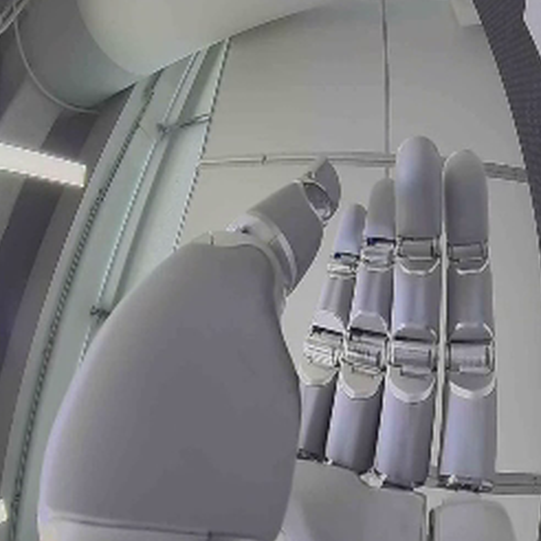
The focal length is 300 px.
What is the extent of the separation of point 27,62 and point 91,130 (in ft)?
1.985

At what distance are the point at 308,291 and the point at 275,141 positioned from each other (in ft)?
1.885

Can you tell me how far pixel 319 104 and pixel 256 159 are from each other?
0.338 m

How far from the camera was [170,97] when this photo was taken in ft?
7.509

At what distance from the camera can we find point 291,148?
3.945 feet

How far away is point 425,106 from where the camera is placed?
1.030 metres

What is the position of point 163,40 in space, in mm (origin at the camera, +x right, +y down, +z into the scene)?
(-560, -979, 1360)

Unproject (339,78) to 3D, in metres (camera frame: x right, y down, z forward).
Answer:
(0.307, -0.688, 1.214)

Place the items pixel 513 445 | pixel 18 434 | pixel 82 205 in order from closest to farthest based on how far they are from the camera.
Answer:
pixel 513 445 → pixel 18 434 → pixel 82 205

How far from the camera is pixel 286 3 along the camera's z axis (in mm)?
1153

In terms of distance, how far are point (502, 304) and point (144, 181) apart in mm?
2142

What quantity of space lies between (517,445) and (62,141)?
261.9 centimetres

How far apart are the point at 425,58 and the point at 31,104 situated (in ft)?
7.074

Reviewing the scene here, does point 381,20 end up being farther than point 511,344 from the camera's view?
Yes

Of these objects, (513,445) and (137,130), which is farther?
(137,130)

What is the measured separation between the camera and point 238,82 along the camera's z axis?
146.0cm

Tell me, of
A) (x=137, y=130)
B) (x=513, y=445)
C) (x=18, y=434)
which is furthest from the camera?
(x=137, y=130)

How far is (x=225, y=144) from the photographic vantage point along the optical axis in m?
1.356

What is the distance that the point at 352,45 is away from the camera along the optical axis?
4.081 ft

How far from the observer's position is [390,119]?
1072mm

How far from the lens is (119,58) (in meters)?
1.425

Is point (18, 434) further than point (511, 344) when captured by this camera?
Yes

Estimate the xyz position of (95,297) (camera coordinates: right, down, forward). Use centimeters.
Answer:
(-103.6, 12.3, 159.3)
